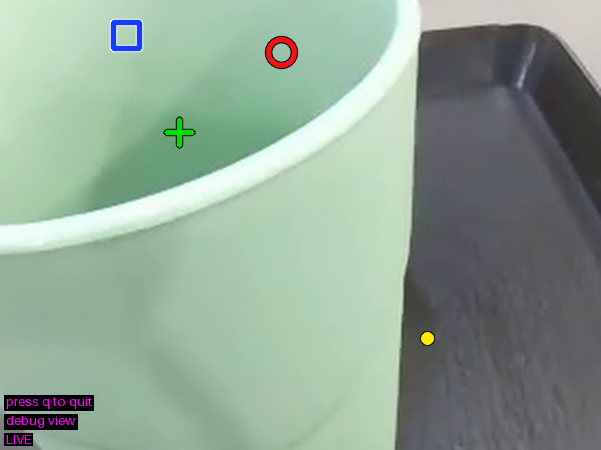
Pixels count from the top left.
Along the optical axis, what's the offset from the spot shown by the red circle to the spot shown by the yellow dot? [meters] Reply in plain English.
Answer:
About 0.137 m.
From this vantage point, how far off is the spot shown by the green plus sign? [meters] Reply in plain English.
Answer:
Looks like 0.134 m.
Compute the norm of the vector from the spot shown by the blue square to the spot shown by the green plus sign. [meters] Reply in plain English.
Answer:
I'd say 0.020 m.
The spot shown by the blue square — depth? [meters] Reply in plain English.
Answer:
I'd estimate 0.127 m.
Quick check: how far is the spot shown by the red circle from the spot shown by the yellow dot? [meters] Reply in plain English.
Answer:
Best guess: 0.159 m.
